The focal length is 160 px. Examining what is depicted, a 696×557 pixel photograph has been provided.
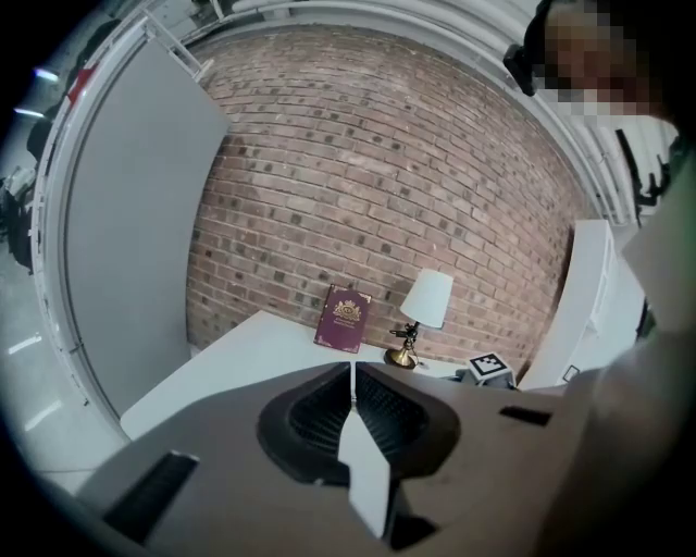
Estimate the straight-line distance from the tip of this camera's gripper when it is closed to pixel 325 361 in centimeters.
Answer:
44.0

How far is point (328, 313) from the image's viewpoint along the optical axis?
56.5cm

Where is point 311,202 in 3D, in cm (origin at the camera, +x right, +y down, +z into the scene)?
(-14.3, -29.1, 58.0)

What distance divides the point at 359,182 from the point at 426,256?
1.292 feet

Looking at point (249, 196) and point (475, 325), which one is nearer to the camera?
point (249, 196)

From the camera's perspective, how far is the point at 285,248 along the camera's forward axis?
0.610 m

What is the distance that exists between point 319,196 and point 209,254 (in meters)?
0.554

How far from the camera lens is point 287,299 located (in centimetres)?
64.7

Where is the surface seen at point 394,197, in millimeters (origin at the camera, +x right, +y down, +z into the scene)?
(172, -316, 581)

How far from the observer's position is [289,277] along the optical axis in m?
0.631

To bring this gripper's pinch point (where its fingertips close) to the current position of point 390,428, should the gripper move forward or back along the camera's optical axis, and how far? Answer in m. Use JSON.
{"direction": "back", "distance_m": 0.043}

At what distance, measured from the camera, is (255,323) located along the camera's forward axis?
547mm

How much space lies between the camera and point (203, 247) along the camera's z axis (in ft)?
1.955

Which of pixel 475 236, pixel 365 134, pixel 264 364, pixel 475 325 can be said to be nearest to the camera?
pixel 264 364

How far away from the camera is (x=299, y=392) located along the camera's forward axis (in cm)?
6.2

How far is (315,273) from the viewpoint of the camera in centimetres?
63.0

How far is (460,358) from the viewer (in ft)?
2.371

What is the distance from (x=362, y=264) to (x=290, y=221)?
12.80 inches

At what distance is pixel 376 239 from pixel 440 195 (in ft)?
1.098

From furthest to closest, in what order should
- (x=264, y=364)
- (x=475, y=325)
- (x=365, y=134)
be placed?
(x=475, y=325), (x=365, y=134), (x=264, y=364)

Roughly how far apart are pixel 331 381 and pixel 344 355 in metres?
0.518

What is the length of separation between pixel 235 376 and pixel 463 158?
1.124 meters

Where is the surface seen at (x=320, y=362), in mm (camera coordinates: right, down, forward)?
(-90, 260, 473)

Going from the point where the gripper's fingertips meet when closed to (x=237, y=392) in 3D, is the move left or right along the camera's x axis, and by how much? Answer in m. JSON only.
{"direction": "left", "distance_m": 0.057}

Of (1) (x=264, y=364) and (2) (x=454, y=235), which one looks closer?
(1) (x=264, y=364)

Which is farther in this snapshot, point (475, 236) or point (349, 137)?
point (475, 236)

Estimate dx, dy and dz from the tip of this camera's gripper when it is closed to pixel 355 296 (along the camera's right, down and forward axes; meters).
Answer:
(0.013, 0.009, 0.487)
